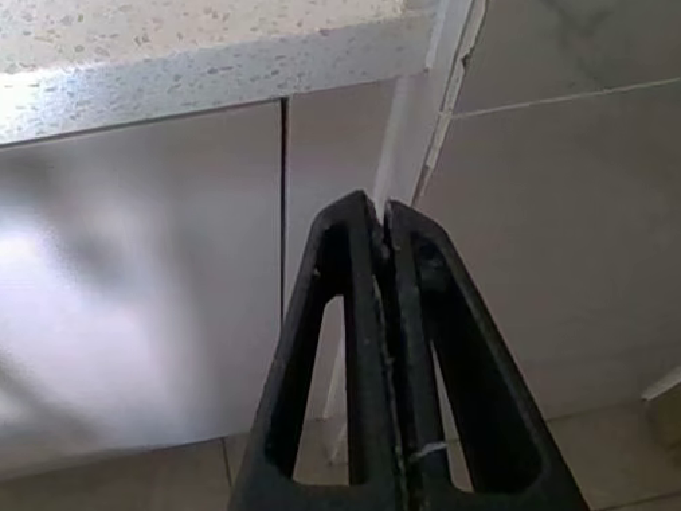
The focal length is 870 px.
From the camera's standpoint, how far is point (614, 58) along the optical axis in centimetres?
36.0

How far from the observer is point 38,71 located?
0.28 metres

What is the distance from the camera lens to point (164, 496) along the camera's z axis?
1130mm

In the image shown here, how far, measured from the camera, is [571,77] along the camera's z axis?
14.44 inches

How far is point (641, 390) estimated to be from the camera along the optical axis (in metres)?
1.23

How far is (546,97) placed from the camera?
37.8 centimetres

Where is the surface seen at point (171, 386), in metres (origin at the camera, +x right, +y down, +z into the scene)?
(-0.163, 0.124, 0.817)

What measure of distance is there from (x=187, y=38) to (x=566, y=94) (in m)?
0.17

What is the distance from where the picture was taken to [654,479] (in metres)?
1.22

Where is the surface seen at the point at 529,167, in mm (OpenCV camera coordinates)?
(96, -46, 447)

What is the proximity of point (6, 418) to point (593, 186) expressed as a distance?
1.943 ft

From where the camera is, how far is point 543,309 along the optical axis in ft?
2.34

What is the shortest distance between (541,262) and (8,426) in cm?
54.4

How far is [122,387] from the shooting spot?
2.576 ft

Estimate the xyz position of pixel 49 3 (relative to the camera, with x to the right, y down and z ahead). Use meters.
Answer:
(-0.102, -0.088, 0.295)
